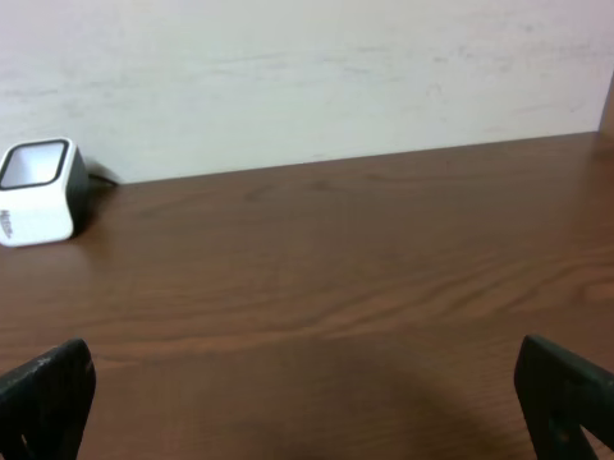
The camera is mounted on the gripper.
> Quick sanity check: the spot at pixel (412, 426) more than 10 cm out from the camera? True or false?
True.
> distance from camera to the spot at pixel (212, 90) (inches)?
The camera is 21.1 in from the spot at pixel (212, 90).
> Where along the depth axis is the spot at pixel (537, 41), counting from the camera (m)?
Close to 0.551 m.
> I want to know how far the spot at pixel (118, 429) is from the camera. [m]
It's roughly 0.265 m from the lens.
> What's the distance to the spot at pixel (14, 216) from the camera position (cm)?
The camera is 43.8 cm from the spot at pixel (14, 216).
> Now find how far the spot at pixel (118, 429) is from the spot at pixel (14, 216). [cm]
I get 29.7 cm.
